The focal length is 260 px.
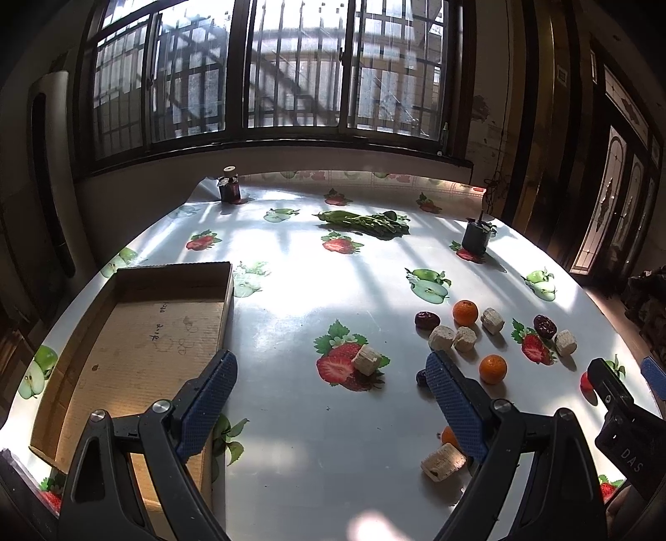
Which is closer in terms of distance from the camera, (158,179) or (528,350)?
(528,350)

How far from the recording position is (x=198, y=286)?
0.323 meters

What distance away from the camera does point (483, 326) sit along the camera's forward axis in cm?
29.6

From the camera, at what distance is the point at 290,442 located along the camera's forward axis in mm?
176

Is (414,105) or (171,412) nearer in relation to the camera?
(171,412)

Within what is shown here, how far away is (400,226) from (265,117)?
1.183 meters

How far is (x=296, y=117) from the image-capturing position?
1.216m

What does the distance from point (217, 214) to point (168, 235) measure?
14.5 centimetres

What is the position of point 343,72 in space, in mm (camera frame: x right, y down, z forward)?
(62, -1115, 1035)

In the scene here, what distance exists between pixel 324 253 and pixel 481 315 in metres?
0.267

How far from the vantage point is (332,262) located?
403 mm

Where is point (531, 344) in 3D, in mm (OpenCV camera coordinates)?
(275, 88, 265)

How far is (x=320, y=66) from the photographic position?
1036mm

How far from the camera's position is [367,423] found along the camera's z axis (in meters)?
0.193

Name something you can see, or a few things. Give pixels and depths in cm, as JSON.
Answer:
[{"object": "table", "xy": [291, 291], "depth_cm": 33.7}]

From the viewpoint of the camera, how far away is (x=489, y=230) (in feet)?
1.462

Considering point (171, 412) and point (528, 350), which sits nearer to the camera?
point (171, 412)

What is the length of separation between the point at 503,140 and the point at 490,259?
1.244 metres
